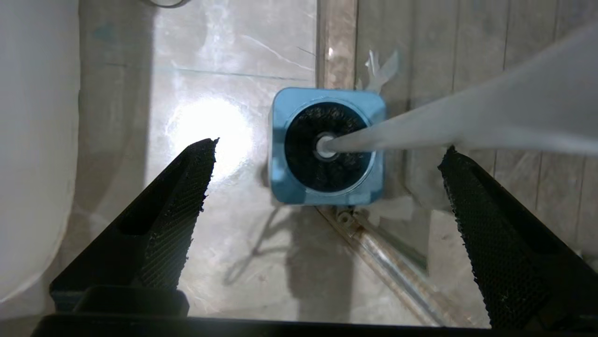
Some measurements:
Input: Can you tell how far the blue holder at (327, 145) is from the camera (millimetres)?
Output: 257 millimetres
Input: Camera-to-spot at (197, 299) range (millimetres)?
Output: 436 millimetres
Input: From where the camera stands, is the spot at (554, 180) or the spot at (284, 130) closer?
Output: the spot at (284, 130)
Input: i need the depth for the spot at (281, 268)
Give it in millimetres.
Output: 452 millimetres
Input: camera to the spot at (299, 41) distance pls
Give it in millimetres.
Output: 420 millimetres
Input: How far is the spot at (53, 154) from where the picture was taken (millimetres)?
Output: 363 millimetres
